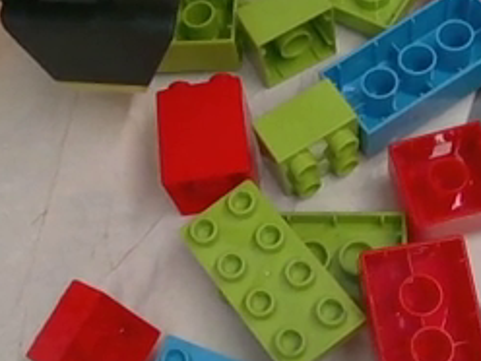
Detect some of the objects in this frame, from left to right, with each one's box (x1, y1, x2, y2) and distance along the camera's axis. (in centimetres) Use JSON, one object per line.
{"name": "red toy brick", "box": [157, 74, 258, 215], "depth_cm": 26.8}
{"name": "green toy brick", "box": [252, 80, 359, 198], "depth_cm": 25.9}
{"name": "green toy brick", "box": [283, 212, 407, 299], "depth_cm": 26.7}

